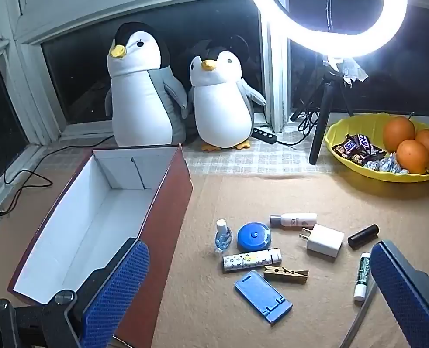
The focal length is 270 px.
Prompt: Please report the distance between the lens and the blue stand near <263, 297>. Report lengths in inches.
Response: approx. 12.5 in

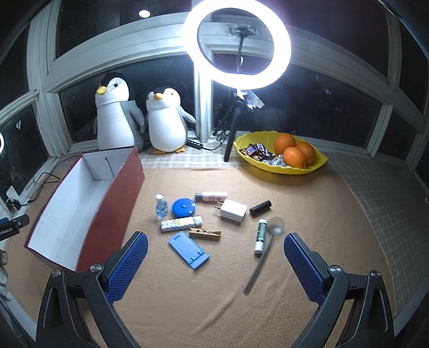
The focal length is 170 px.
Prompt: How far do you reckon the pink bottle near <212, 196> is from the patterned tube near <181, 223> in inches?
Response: approx. 3.6 in

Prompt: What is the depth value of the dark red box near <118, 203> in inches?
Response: approx. 11.0 in

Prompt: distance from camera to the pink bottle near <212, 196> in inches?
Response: approx. 14.1 in

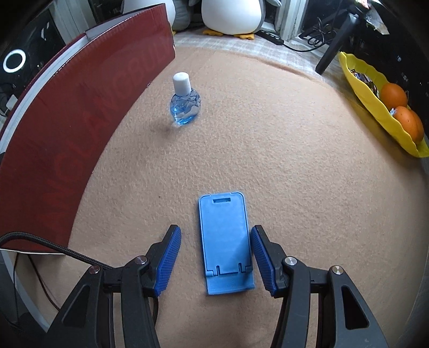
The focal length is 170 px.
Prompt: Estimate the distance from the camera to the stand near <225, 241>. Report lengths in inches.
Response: approx. 4.6 in

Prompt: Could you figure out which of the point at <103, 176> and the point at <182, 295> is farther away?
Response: the point at <103, 176>

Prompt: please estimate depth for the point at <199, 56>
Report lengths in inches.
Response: approx. 7.7 in

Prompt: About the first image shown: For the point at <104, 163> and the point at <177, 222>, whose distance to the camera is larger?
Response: the point at <104, 163>

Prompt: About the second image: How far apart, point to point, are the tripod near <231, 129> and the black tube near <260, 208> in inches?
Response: approx. 9.5 in

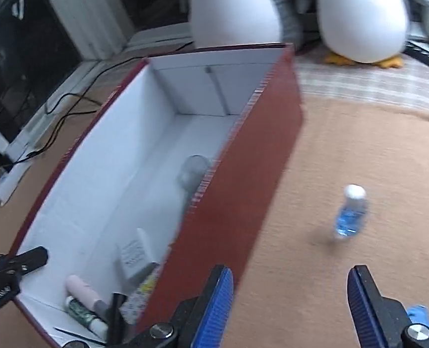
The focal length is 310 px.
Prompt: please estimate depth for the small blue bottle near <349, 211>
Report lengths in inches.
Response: approx. 8.3 in

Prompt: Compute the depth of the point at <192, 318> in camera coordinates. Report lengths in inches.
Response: approx. 3.2 in

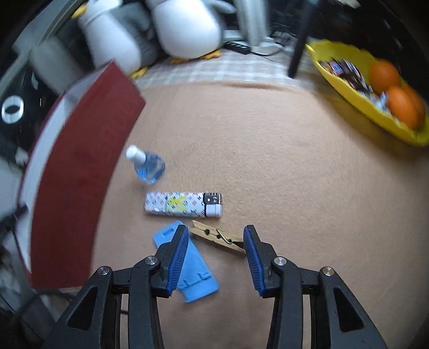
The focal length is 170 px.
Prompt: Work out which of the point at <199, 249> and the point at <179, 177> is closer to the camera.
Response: the point at <199, 249>

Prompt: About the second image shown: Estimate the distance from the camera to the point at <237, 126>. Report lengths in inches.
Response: approx. 17.7 in

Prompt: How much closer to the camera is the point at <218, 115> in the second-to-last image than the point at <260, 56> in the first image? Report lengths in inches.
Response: 5.5 in

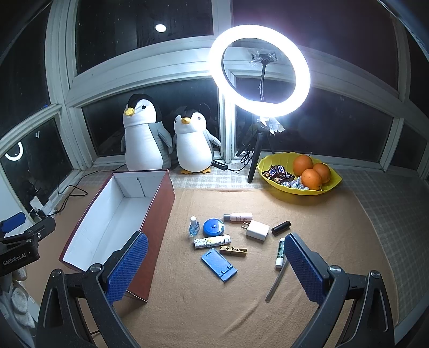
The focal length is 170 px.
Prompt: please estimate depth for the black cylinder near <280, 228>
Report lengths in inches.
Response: approx. 14.4 in

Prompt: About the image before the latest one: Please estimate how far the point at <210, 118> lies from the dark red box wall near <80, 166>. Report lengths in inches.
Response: approx. 6.8 in

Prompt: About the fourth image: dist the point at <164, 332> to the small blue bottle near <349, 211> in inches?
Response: approx. 7.1 in

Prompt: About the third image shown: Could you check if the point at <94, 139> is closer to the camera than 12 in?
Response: yes

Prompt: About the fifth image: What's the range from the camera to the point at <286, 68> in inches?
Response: approx. 8.0 in

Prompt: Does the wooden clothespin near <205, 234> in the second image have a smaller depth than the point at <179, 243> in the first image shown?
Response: yes

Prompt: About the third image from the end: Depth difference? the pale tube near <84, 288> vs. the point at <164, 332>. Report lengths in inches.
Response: approx. 8.4 in

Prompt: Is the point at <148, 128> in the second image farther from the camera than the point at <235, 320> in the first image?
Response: yes

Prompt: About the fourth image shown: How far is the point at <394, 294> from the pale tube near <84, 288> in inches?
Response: approx. 11.6 in

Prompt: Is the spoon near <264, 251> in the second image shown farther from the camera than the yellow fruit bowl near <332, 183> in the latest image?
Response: no

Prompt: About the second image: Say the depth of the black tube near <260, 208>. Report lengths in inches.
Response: approx. 13.4 in

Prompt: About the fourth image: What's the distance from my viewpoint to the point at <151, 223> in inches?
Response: approx. 12.8 in

